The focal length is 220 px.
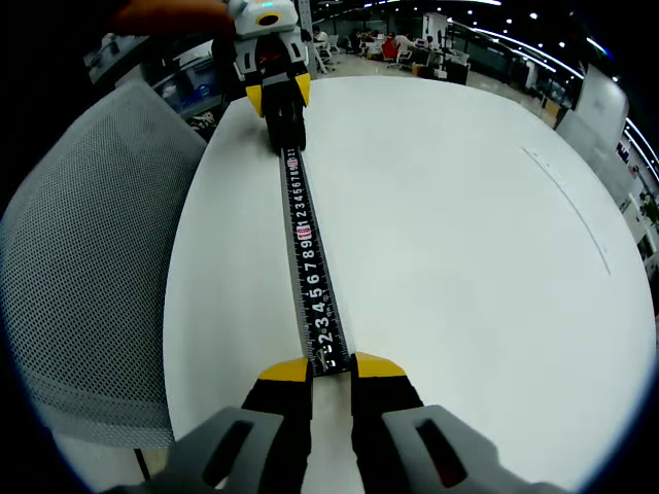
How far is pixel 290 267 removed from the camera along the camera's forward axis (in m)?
0.16

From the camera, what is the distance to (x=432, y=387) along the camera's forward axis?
11.1 cm

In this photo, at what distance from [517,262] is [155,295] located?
35.7cm

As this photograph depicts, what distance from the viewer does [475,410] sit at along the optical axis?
9.6 cm

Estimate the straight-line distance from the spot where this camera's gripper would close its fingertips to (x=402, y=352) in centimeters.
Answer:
4.1

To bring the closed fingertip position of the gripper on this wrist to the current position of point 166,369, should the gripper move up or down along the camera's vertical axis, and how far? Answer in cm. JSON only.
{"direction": "down", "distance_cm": 3.3}

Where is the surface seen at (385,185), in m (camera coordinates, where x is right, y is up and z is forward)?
(0.053, 0.069, 0.206)

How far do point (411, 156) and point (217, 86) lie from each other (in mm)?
1198

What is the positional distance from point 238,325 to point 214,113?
115.2 centimetres

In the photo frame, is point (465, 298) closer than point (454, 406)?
No

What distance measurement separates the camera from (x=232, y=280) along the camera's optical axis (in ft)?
0.53

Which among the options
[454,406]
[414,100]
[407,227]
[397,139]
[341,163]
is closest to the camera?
[454,406]

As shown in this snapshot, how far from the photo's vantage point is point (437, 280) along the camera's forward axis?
0.494 ft

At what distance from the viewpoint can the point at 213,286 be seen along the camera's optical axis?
16.0cm

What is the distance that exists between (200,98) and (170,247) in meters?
1.14

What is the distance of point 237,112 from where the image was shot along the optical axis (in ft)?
1.25

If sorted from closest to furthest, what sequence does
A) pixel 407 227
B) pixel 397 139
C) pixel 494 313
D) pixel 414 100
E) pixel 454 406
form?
pixel 454 406 < pixel 494 313 < pixel 407 227 < pixel 397 139 < pixel 414 100

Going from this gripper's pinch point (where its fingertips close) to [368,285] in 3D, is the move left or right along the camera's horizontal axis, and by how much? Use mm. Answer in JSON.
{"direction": "right", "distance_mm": 21}

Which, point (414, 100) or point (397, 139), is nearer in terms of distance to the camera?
point (397, 139)

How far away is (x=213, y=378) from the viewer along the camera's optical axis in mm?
121

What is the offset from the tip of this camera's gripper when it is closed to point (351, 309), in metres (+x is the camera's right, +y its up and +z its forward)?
(0.009, 0.025, 0.019)

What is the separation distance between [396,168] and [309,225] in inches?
4.95

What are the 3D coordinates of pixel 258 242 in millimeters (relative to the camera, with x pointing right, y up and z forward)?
(-64, 11, 179)

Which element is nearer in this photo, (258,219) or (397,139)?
(258,219)

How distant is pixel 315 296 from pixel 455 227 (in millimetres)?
138

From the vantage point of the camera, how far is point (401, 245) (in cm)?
16.9

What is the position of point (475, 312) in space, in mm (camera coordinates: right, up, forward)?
(107, -43, 134)
